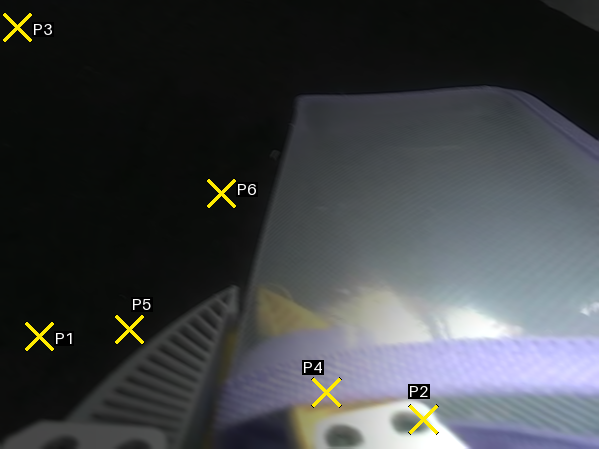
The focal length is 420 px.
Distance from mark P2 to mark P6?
Roughly 17.7 centimetres in a straight line.
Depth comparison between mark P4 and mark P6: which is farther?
I'd go with mark P6.
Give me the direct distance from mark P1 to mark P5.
4.0 centimetres or so.
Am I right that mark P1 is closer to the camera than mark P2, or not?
no
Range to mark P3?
24.9 centimetres from the camera.
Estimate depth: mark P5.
Roughly 20.3 centimetres.
